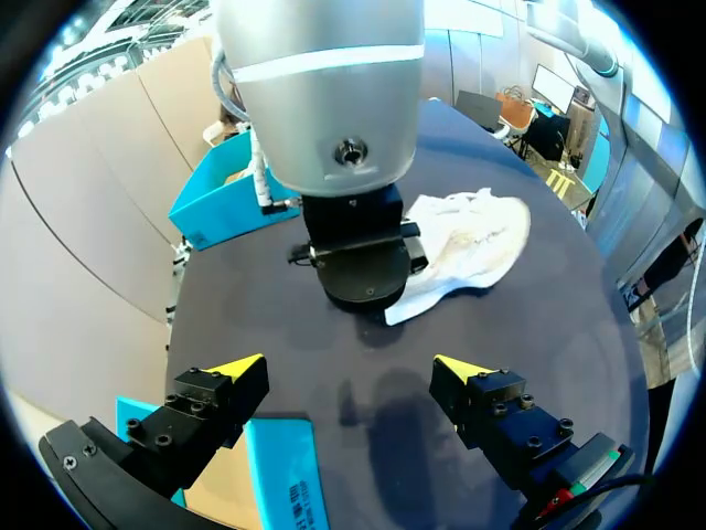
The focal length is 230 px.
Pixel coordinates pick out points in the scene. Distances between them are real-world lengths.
d(the spot at pixel column 346, row 80, the spot at pixel column 320, row 309) - 33 centimeters
d(the spot at pixel column 255, row 104, the spot at pixel column 195, row 127) - 263 centimeters
d(the spot at pixel column 399, row 275, the spot at pixel column 277, row 317) - 28 centimeters
far object the spot at pixel column 346, row 80 vs the spot at pixel column 399, row 275 - the spot at pixel column 399, row 275
the spot at pixel column 277, row 317 distance to camera - 37 centimeters
